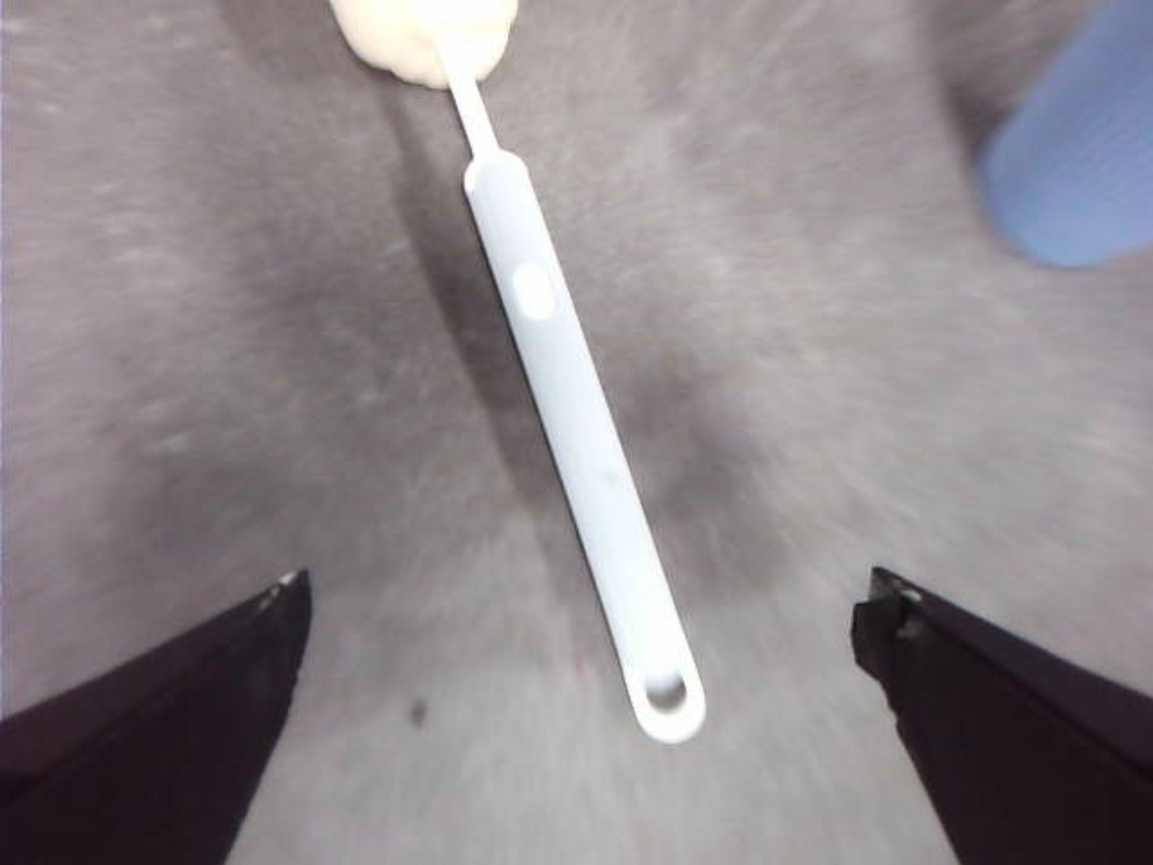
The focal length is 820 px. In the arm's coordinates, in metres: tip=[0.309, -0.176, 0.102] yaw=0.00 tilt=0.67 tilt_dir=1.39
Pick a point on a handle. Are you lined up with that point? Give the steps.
Handle: pixel (573, 424)
Where the gripper would land if lowered straight down: (541, 633)
Offset right in the image ~ 0.007 m
Offset up in the image ~ 0.055 m
Image right, in the arm's axes = (cos(yaw), sin(yaw)) = (cos(0.00), sin(0.00)) = (1.000, 0.000)
Image up, in the arm's axes = (-sin(yaw), cos(yaw)) = (0.000, 1.000)
Move = offset right * image right + offset up * image up = 0.007 * (1.000, 0.000) + 0.055 * (0.000, 1.000) = (0.007, 0.055) m
Goal = tip + move = (0.309, -0.176) + (0.007, 0.055) = (0.316, -0.121) m
Length of the move = sqrt(0.007**2 + 0.055**2) = 0.055 m
Lined up (within 0.02 m)? 0.055 >= 0.02, so no
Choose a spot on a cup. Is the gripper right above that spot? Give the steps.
Cup: pixel (1080, 152)
Where the gripper would land if lowered straight down: (541, 633)
Offset right in the image ~ 0.151 m
Offset up in the image ~ 0.133 m
Image right, in the arm's axes = (cos(yaw), sin(yaw)) = (cos(0.00), sin(0.00)) = (1.000, 0.000)
Image up, in the arm's axes = (-sin(yaw), cos(yaw)) = (0.000, 1.000)
Move = offset right * image right + offset up * image up = 0.151 * (1.000, 0.000) + 0.133 * (0.000, 1.000) = (0.151, 0.133) m
Goal = tip + move = (0.309, -0.176) + (0.151, 0.133) = (0.460, -0.043) m
Length of the move = sqrt(0.151**2 + 0.133**2) = 0.201 m
Lined up (within 0.02 m)? 0.201 >= 0.02, so no
